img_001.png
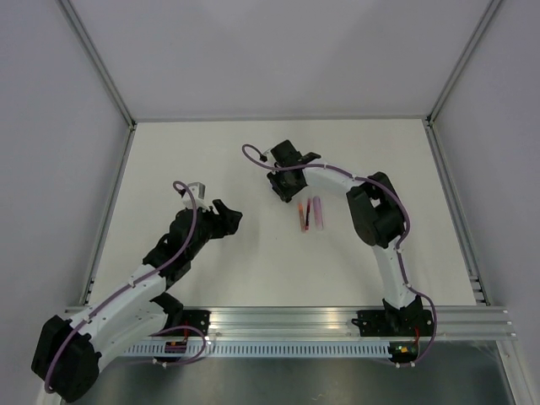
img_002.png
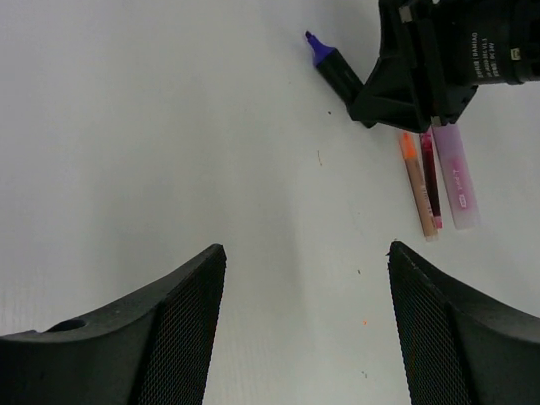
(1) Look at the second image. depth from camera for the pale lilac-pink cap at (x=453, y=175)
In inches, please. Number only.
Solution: 15.3
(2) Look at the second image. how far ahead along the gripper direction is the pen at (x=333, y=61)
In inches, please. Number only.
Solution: 8.9
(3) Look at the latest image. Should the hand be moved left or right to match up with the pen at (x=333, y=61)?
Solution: right
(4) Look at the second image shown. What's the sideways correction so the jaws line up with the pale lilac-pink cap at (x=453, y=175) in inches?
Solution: right by 5.7
